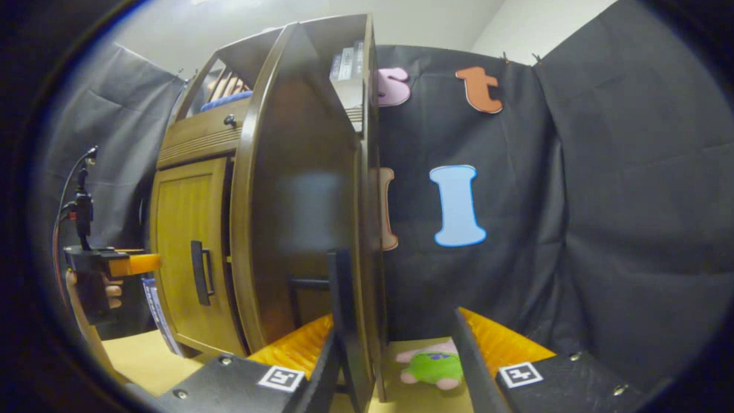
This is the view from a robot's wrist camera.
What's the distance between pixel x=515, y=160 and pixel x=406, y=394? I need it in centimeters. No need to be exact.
89
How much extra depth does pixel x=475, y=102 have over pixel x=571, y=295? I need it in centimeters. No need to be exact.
23
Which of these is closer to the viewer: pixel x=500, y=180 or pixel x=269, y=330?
pixel x=269, y=330
